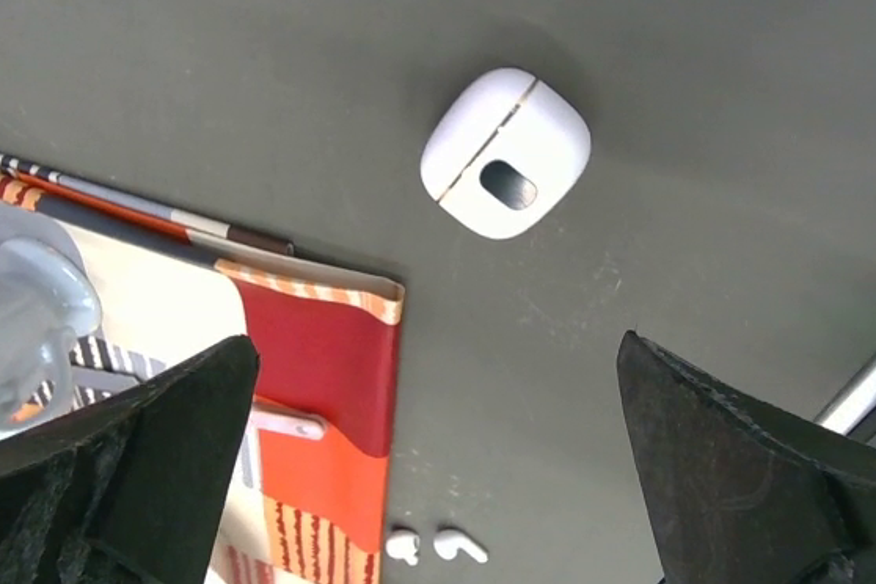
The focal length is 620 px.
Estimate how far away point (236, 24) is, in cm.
21.7
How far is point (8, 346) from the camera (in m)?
0.280
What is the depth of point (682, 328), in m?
0.227
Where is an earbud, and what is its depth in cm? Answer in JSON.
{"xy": [449, 540], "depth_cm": 34.1}
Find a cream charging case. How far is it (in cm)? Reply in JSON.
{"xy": [506, 154], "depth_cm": 18.5}
